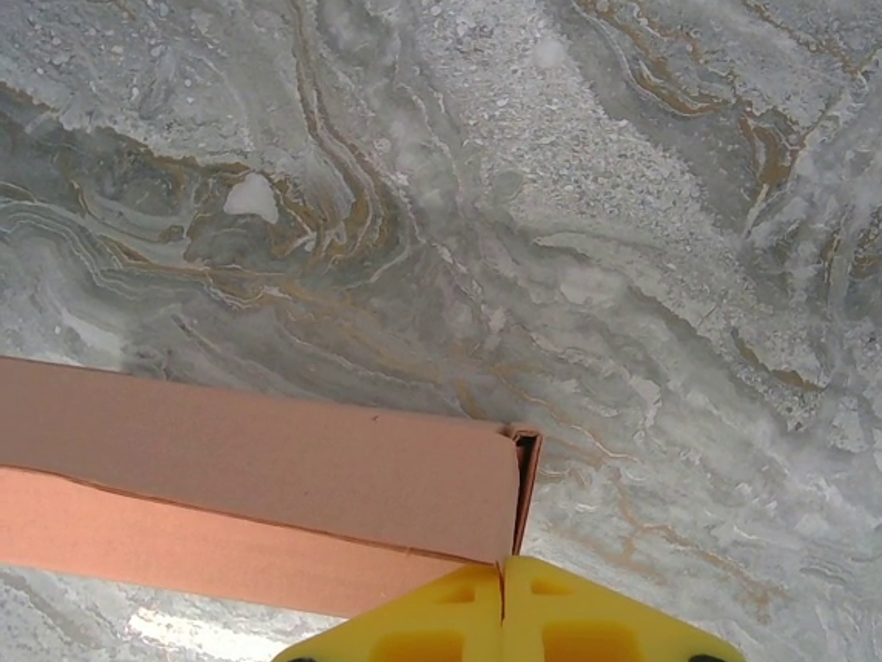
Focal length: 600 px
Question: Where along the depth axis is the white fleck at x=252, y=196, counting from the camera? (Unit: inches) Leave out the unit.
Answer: 9.1

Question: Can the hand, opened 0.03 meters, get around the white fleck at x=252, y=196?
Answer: Yes.

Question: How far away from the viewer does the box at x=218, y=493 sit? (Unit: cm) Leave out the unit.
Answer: 10.0

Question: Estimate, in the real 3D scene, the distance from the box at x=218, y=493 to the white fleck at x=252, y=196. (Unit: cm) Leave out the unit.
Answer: 16.3

